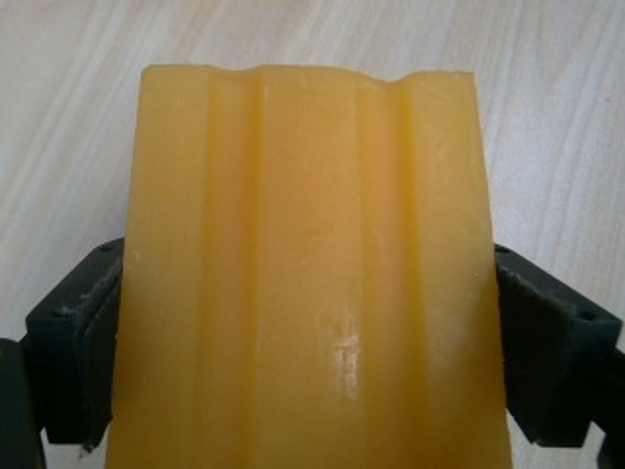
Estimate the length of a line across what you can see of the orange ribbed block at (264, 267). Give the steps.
True size: about 6.6 cm
Endpoints: (125, 267), (493, 267)
Apparent size = 493 - 125 = 368 px
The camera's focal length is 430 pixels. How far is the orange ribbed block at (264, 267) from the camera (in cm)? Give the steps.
Depth = focal length * true size / apparent size = 430 * 6.6 / 368 = 7.7 cm
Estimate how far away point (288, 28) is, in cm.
15.3
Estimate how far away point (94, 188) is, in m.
0.14
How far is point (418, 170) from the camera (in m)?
0.08
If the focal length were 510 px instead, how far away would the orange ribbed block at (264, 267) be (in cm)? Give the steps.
Depth = focal length * true size / apparent size = 510 * 6.6 / 368 = 9.1 cm
